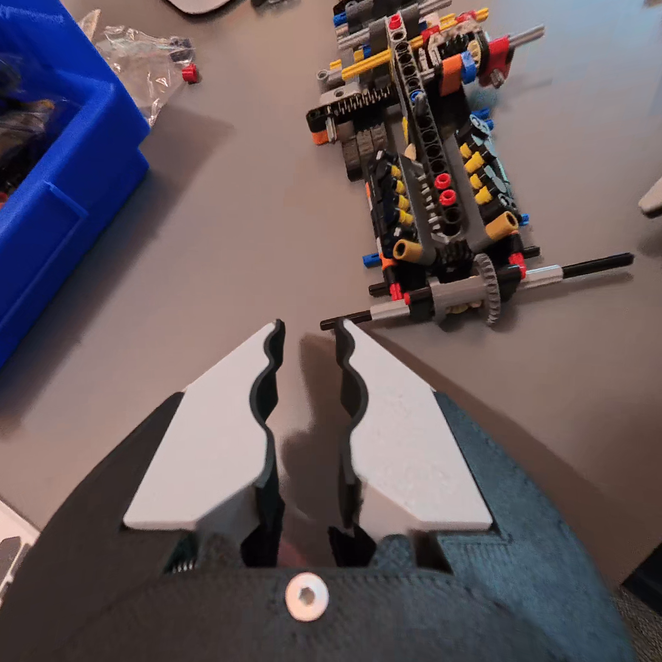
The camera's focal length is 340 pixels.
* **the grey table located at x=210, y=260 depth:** 193 mm.
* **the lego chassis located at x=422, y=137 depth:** 156 mm.
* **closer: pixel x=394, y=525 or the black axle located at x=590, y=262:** Pixel x=394, y=525.
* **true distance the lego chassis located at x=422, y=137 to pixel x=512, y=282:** 73 mm.
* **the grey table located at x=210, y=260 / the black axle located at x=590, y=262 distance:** 177 mm.
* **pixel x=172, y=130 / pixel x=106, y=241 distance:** 90 mm.
